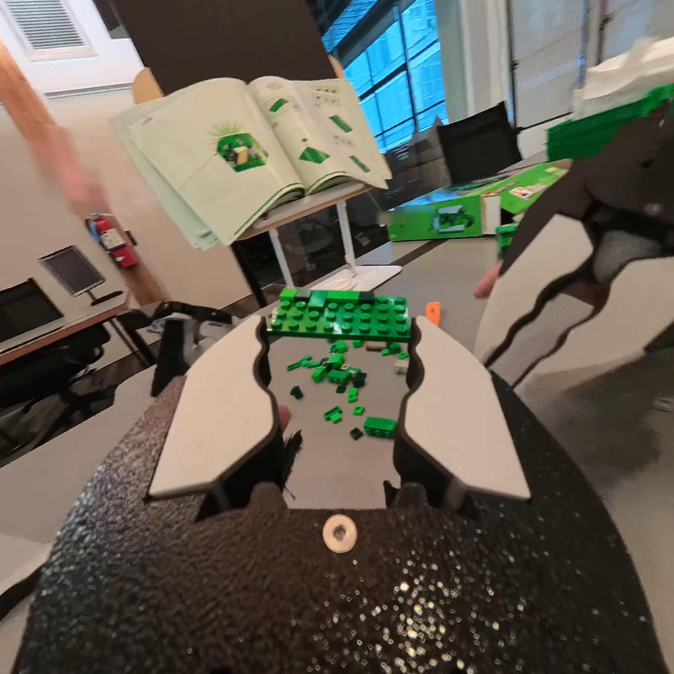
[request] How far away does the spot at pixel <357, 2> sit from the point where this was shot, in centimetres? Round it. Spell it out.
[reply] Three hundred fifty-one centimetres
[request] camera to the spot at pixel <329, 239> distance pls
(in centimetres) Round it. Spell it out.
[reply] Three hundred fifty-one centimetres
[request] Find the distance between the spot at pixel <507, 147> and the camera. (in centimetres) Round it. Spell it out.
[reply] One hundred fifty-seven centimetres
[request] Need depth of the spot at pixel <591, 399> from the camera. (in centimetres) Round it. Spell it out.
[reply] Nineteen centimetres
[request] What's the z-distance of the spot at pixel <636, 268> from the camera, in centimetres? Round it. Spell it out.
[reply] Thirteen centimetres
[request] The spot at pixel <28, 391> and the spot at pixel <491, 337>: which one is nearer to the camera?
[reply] The spot at pixel <491, 337>
